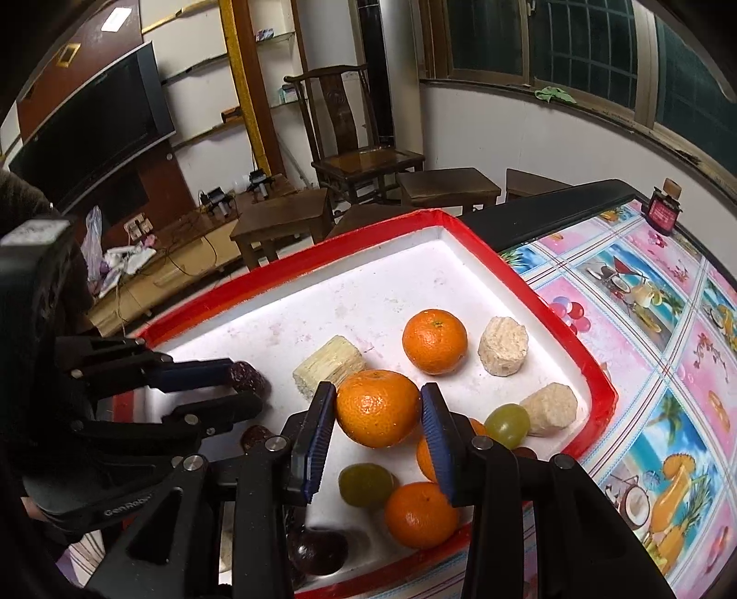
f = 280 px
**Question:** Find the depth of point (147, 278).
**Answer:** 123.2 cm.

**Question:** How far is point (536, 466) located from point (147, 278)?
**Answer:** 181.6 cm.

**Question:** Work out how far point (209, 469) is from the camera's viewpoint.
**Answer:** 6.3 cm.

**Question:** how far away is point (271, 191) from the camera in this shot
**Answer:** 145.6 cm.

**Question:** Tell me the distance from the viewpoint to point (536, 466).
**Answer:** 6.7 cm.

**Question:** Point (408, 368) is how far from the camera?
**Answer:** 16.9 cm.

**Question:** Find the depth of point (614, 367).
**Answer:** 15.5 cm.

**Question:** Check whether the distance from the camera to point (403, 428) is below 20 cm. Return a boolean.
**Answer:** True

